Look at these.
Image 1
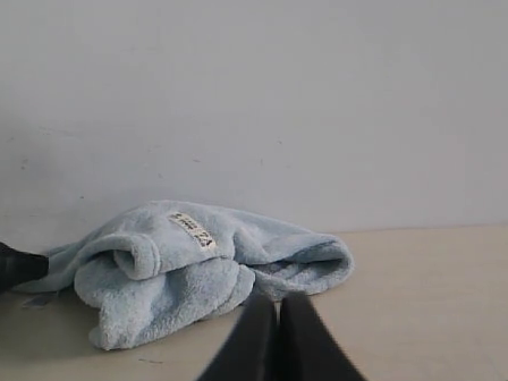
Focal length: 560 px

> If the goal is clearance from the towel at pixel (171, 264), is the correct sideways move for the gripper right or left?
Right.
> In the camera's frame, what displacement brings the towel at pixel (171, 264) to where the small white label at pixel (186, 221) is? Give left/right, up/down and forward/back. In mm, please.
Right by 4 mm, then up by 33 mm, then forward by 48 mm.
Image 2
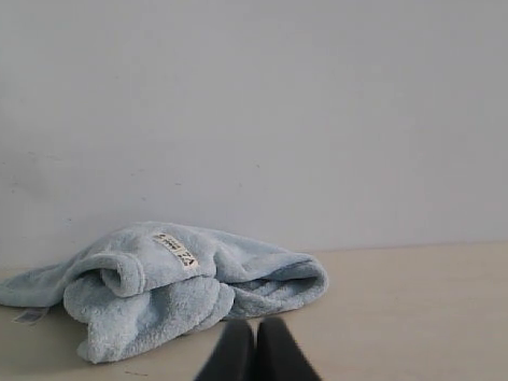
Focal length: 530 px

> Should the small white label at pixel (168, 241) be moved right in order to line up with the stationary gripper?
Yes.
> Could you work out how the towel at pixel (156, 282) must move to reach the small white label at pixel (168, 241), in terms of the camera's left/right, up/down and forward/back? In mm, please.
Right by 3 mm, then up by 35 mm, then forward by 43 mm.
